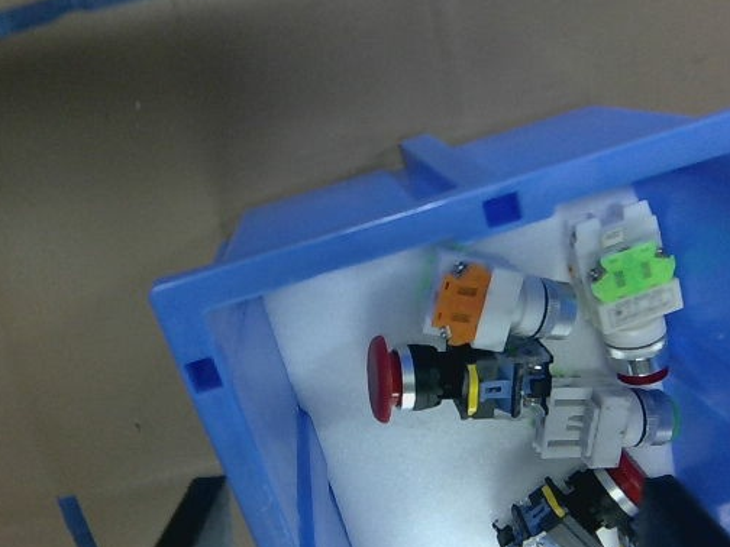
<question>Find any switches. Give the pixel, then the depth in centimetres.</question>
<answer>(477, 372), 25.3cm</answer>
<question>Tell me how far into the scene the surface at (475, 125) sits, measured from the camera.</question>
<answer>approximately 29.7cm</answer>
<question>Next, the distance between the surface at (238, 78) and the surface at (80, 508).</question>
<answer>approximately 21.7cm</answer>
